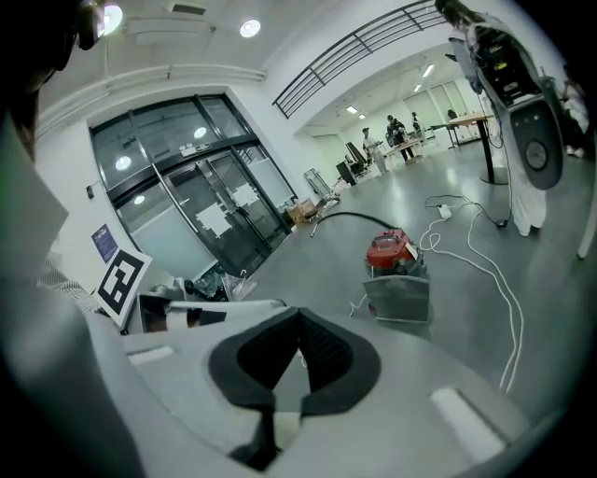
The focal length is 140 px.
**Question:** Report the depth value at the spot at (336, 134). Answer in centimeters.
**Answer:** 689.5 centimeters, roughly.

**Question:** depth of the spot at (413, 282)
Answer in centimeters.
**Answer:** Depth: 43.2 centimeters.

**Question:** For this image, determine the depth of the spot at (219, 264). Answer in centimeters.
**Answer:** Close to 227.2 centimeters.

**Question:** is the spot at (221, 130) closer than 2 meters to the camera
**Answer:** No.

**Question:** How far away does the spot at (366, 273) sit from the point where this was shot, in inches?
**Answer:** The depth is 44.1 inches.

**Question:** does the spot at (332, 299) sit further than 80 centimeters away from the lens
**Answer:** Yes.

